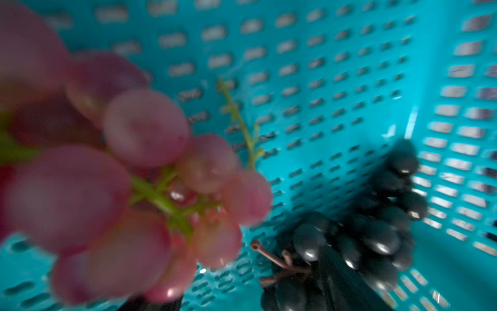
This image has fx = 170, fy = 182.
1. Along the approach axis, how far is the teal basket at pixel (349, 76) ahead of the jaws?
Roughly 38 millimetres.
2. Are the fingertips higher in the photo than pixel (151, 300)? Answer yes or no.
Yes.
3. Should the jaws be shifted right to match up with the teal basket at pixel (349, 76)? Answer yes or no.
yes
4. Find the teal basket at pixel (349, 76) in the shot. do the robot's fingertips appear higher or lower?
Lower.
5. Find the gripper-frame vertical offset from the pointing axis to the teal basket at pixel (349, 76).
81 millimetres up.
